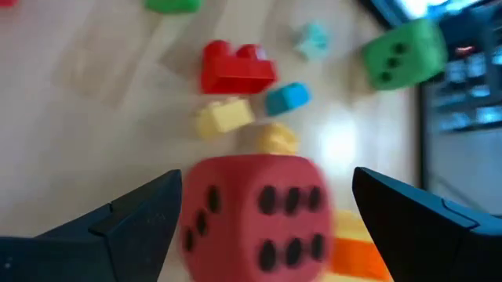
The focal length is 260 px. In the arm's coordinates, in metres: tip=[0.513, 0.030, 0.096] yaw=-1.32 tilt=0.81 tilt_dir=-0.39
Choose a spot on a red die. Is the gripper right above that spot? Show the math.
Red die: at (255, 207)
Going straight down, the gripper lands at: (235, 188)
Gap right in the image ≈ 0.010 m
Gap up in the image ≈ -0.011 m
Image right, in the arm's axes = (cos(yaw), sin(yaw)) = (cos(-1.32), sin(-1.32)) = (0.248, -0.969)
Image up, in the arm's axes = (-sin(yaw), cos(yaw)) = (0.969, 0.248)
Move = gap right * image right + gap up * image up = 0.010 * (0.248, -0.969) + (-0.011) * (0.969, 0.248) = (-0.008, -0.012) m
Goal = tip + move = (0.513, 0.030) + (-0.008, -0.012) = (0.505, 0.018) m
Distance to move = sqrt((-0.008)^2 + (-0.012)^2) = 0.014 m
Lined up (within 0.02 m)? 0.014 < 0.02, so yes
